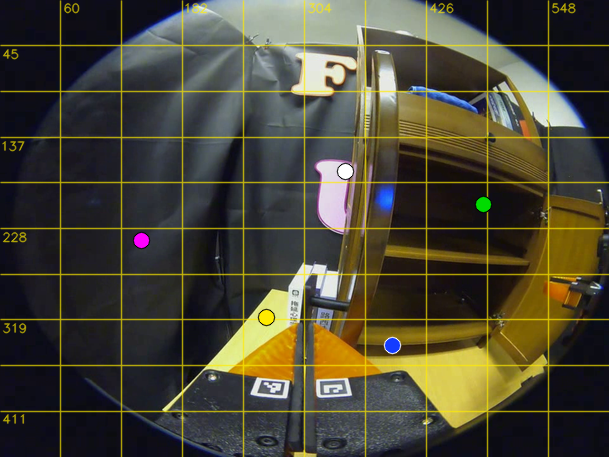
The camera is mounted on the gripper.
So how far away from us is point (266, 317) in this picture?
About 25.7in.

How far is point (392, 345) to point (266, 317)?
About 17.8in.

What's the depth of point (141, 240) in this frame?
About 13.3in.

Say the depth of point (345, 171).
About 28.7in.

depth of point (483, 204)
About 21.6in.

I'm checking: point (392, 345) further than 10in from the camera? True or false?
True.

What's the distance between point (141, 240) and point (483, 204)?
About 42.2in.

